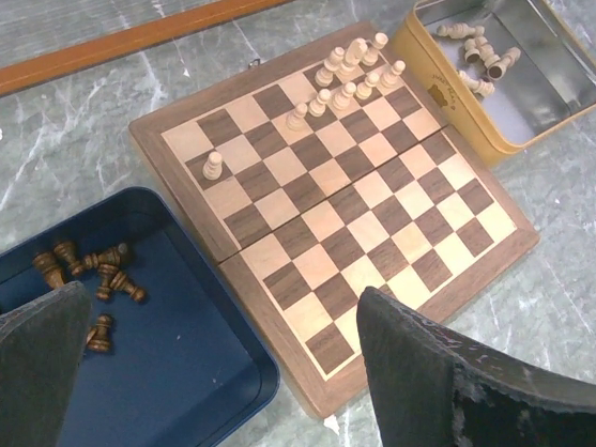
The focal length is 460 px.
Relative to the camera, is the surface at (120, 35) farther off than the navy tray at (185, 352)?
yes

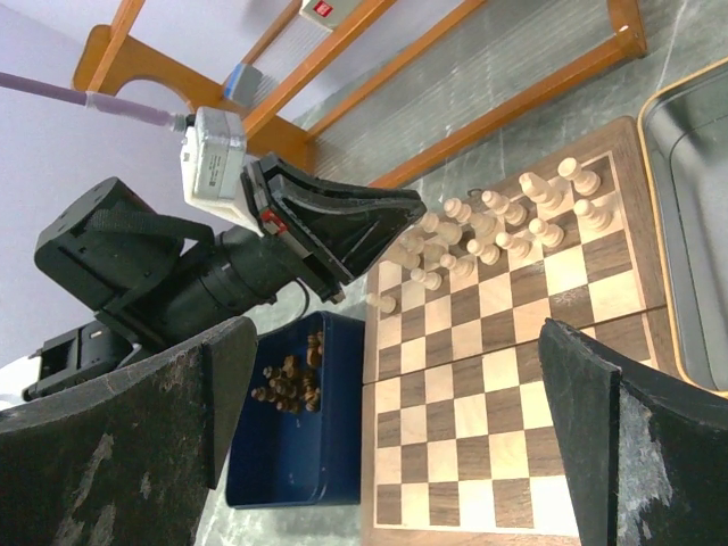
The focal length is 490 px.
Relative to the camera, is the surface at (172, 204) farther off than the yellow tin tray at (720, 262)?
yes

